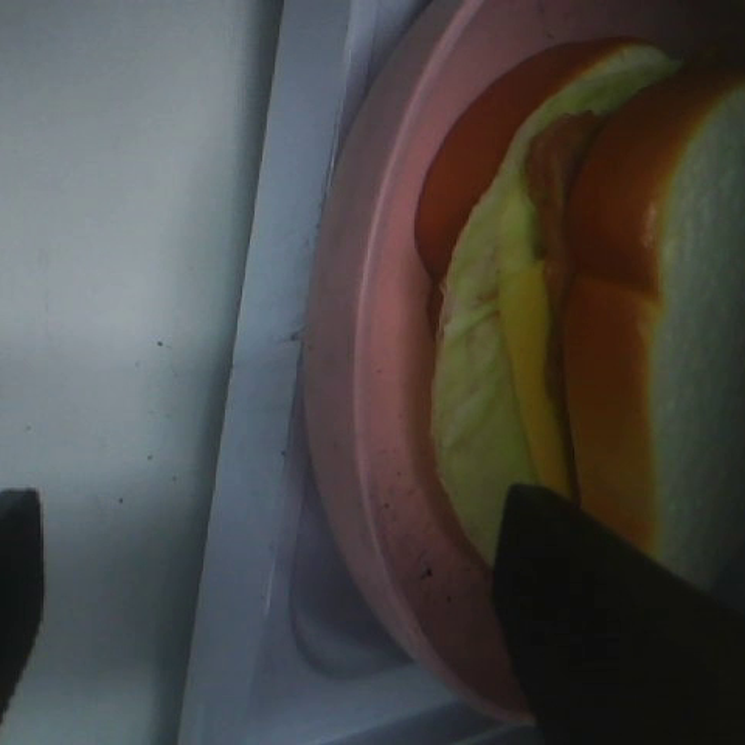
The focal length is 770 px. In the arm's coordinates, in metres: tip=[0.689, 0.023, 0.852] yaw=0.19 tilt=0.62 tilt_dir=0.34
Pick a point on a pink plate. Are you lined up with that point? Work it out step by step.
Pink plate: pixel (412, 559)
Spot straight below the gripper: (34, 375)
Offset right in the image ≈ 0.070 m
Offset up in the image ≈ -0.044 m
Image right, in the arm's axes = (cos(yaw), sin(yaw)) = (cos(0.19), sin(0.19)) = (0.982, 0.189)
Image up, in the arm's axes = (-sin(yaw), cos(yaw)) = (-0.189, 0.982)
Move = offset right * image right + offset up * image up = 0.070 * (0.982, 0.189) + (-0.044) * (-0.189, 0.982) = (0.077, -0.030) m
Goal = tip + move = (0.689, 0.023) + (0.077, -0.030) = (0.766, -0.007) m
Distance to move = sqrt(0.077^2 + (-0.030)^2) = 0.083 m
Lined up (within 0.02 m)? 0.083 >= 0.02, so no
